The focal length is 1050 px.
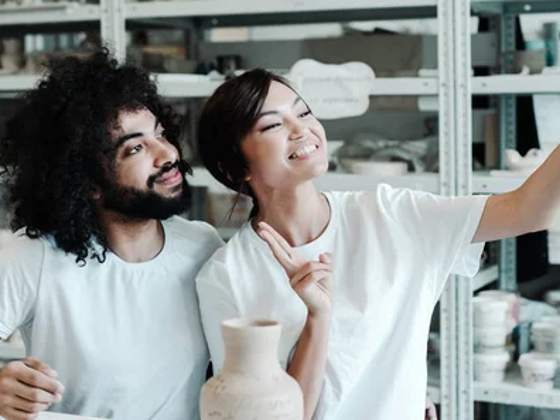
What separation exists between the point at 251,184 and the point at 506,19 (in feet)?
5.06

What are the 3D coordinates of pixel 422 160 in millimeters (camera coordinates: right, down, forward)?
(425, -148, 3146)

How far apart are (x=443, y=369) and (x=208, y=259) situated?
1049 millimetres

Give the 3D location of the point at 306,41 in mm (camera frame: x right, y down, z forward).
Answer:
(85, -550, 3418)

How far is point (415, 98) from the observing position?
3.21 meters

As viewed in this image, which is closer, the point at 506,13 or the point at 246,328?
the point at 246,328

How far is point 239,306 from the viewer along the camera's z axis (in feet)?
6.23

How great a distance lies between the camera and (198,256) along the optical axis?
2.10 m

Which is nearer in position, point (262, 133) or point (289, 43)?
point (262, 133)

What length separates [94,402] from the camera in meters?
1.97

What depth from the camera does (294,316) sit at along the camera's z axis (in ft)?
6.19

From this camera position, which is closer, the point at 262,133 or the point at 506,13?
the point at 262,133

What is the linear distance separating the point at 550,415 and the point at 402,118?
41.1 inches

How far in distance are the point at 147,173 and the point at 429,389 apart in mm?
1268

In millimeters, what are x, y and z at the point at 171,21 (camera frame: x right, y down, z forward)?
(-365, -635, 3518)

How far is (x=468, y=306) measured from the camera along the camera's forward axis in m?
2.85

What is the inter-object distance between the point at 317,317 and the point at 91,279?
1.64ft

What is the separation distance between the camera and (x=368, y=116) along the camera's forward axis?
3.54 m

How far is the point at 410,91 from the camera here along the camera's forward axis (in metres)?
2.88

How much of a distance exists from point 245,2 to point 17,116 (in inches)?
42.1

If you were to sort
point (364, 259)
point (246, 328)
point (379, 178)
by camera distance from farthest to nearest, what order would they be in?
point (379, 178)
point (364, 259)
point (246, 328)

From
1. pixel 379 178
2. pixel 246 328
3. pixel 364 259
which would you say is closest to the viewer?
pixel 246 328

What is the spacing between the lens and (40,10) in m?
3.34
